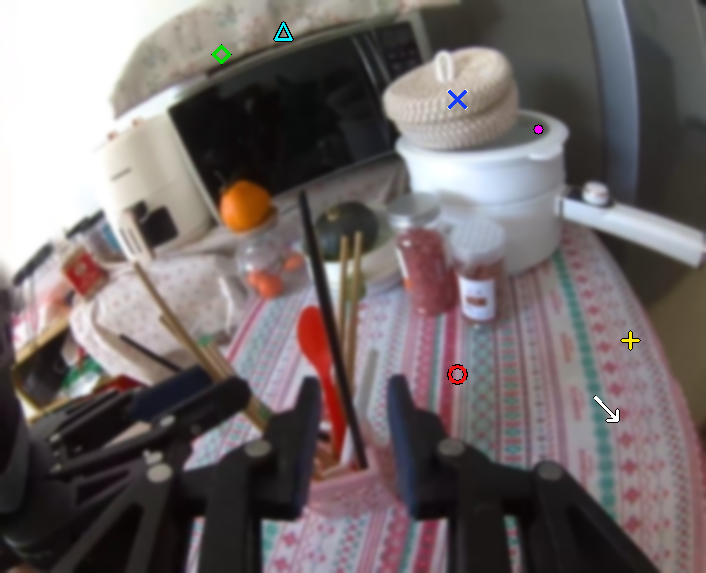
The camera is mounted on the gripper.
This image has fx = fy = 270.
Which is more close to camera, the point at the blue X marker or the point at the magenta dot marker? point at the blue X marker
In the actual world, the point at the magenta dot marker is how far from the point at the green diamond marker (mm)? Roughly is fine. 475
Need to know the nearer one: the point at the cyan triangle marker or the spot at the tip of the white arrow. spot at the tip of the white arrow
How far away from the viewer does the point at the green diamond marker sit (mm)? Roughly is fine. 369
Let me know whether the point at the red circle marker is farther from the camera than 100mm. yes
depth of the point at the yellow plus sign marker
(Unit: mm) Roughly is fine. 273
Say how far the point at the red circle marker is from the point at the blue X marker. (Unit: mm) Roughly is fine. 294
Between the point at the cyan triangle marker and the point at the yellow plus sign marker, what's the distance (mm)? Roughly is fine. 656
